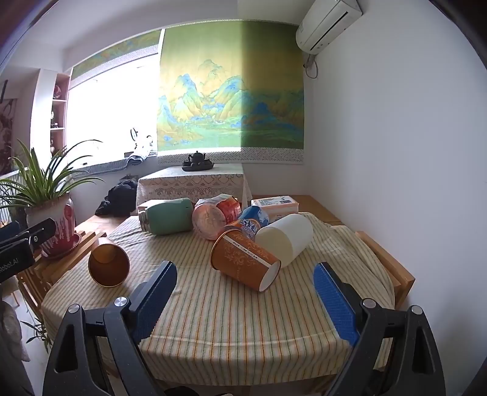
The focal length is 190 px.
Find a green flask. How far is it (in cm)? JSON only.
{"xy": [169, 216], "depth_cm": 39.1}
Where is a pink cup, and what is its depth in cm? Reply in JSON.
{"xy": [207, 221], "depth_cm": 38.1}
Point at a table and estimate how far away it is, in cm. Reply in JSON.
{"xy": [213, 329], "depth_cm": 18.9}
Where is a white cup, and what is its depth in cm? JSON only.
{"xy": [286, 239], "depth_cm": 27.7}
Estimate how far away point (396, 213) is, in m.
0.71
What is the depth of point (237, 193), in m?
1.16
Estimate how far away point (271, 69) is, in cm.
145.2
